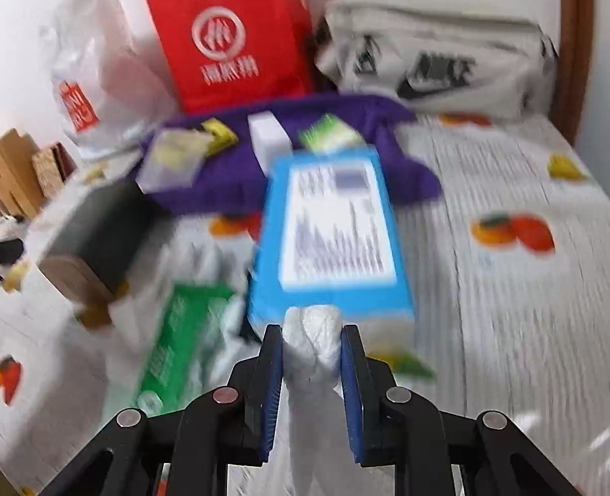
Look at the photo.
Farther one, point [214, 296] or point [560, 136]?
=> point [560, 136]
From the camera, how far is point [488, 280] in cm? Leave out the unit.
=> 21.3
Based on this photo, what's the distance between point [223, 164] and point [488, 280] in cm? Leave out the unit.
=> 32.5
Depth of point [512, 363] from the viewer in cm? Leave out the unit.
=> 16.5
